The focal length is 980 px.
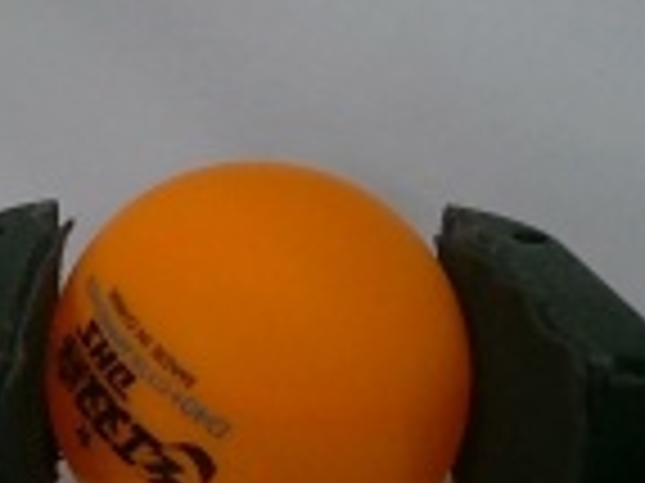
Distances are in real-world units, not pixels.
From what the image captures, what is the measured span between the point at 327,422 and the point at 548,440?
1.7 centimetres

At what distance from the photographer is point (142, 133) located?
0.140 metres

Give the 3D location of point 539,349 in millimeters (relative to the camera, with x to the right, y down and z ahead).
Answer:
(15, 8, 76)

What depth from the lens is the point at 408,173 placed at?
0.460 ft

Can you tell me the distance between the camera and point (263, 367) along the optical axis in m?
0.068

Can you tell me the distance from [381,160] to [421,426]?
71mm

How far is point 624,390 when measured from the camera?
0.227 feet

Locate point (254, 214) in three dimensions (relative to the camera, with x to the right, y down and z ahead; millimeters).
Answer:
(-5, -2, 74)

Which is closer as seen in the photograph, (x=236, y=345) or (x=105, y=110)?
(x=236, y=345)

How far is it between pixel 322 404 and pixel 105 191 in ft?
0.244

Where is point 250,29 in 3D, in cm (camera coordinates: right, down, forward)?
(-1.1, -3.3, 15.0)

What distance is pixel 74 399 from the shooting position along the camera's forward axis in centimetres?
7.1

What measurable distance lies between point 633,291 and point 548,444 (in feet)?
0.215

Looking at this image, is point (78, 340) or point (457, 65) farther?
point (457, 65)

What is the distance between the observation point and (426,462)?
0.076m

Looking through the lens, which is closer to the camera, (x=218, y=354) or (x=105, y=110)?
(x=218, y=354)

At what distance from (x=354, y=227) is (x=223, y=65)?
0.077 meters

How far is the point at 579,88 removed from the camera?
0.150 m

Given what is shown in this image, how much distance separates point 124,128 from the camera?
14.0cm

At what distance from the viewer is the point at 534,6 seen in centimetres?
15.7
